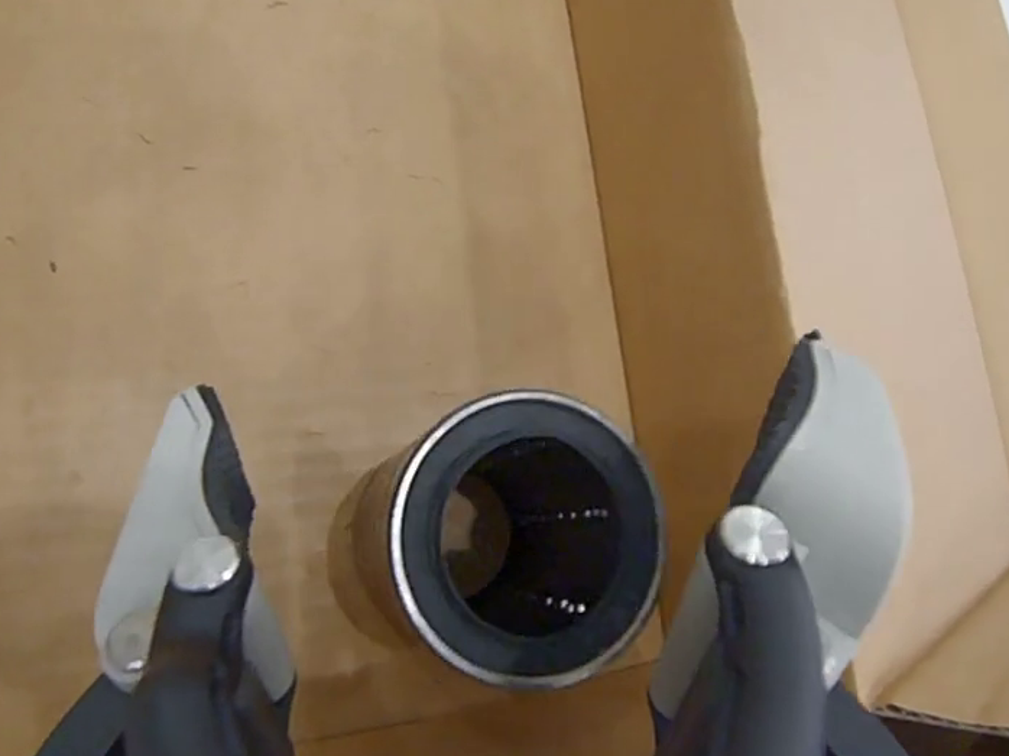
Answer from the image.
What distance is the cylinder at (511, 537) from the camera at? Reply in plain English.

The cylinder at (511, 537) sits about 18.8 cm away.

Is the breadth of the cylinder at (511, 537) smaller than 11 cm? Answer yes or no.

yes

